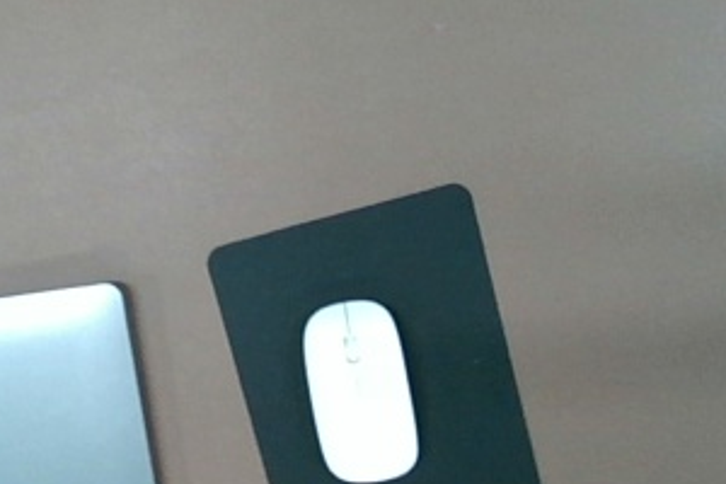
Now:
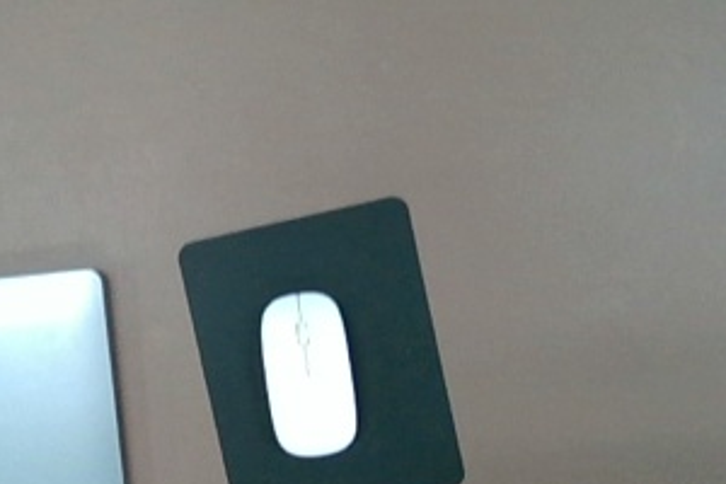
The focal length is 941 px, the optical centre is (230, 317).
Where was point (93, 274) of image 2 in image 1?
[113, 288]
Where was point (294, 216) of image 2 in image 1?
[338, 212]
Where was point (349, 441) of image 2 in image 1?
[410, 465]
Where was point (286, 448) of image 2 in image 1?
[338, 474]
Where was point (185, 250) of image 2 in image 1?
[215, 255]
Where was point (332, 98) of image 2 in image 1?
[378, 70]
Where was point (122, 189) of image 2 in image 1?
[140, 189]
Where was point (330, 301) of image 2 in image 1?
[382, 309]
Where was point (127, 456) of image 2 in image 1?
out of view
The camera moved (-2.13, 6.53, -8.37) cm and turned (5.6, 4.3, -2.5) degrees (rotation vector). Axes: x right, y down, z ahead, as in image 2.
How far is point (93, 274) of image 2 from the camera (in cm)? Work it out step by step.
In image 1: (113, 288)
Lens distortion: small
Without the rotation = (113, 288) rotated by (-5.6, -4.3, 2.5) degrees = (40, 374)
Parallax in y = 374 - 274 = 100 px
Pixels from centre = 374 - 317 = 57 px
Depth = (focal length × move down - pixels from centre × move ahead) / parallax = (941 × 6.53 - 57 × (-8.37)) / 100 = (6144.73 - (-477.09)) / 100 = 6621.82 / 100 = 66.2 cm
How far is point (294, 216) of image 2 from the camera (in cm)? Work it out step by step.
In image 1: (338, 212)
Lens distortion: small
Without the rotation = (338, 212) rotated by (-5.6, -4.3, 2.5) degrees = (269, 308)
Parallax in y = 308 - 216 = 92 px
Pixels from centre = 308 - 317 = -9 px
Depth = (focal length × move down - pixels from centre × move ahead) / parallax = (941 × 6.53 - (-9) × (-8.37)) / 92 = (6144.73 - 75.33) / 92 = 6069.4 / 92 = 66.0 cm
